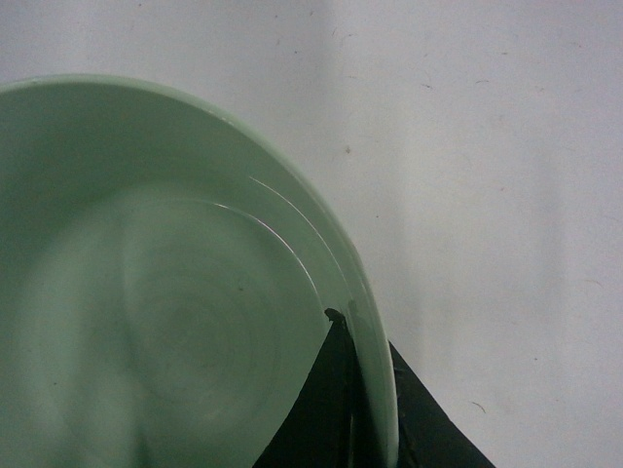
<question>Estimate how far from the lens the spot at pixel (561, 101) is.</question>
<answer>0.121 m.</answer>
<question>camera to the green bowl at (176, 293) distance pls</question>
<answer>0.110 m.</answer>
<question>What's the depth of the spot at pixel (545, 412) in this frame?</question>
<answer>0.119 m.</answer>
<question>the camera and the spot at pixel (453, 176) less than 0.2 m apart? Answer yes or no.</question>
<answer>Yes.</answer>
